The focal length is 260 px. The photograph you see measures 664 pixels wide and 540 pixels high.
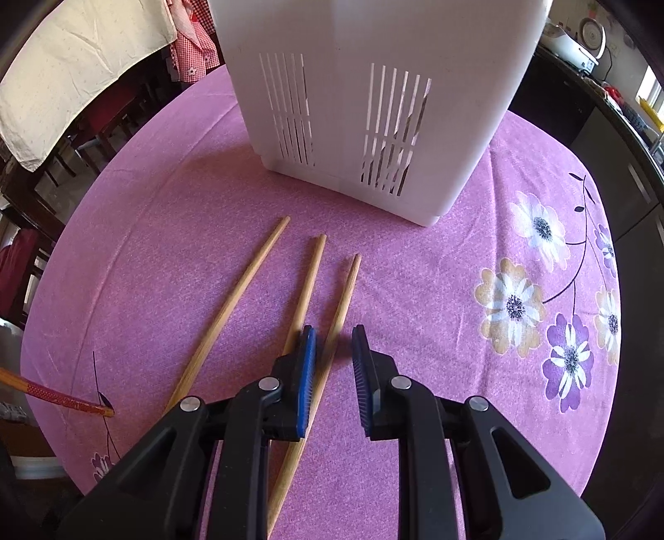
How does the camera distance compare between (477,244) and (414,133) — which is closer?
(414,133)

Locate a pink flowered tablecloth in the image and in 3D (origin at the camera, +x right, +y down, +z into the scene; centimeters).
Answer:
(477, 258), at (9.4, -1.0, 14.4)

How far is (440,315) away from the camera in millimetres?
132

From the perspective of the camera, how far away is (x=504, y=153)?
186 mm

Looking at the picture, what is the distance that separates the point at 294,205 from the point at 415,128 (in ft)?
0.30

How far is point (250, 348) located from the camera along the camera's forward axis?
0.13 meters

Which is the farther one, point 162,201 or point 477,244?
point 162,201

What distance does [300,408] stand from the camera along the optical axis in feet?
0.24

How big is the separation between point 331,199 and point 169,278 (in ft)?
0.39

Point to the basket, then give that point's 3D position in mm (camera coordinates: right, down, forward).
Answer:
(373, 83), at (17, -75, 79)

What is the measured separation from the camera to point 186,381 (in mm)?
119

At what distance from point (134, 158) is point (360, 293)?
27.8 centimetres

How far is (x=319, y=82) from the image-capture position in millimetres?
89

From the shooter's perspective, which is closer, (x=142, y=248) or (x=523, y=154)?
(x=142, y=248)

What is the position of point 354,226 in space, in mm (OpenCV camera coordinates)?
(15, -29, 154)

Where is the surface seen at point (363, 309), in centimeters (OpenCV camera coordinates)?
(1.8, 1.9, 13.5)

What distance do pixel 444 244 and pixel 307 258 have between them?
85 mm

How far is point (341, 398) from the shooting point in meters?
0.12

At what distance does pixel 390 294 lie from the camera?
0.451 ft
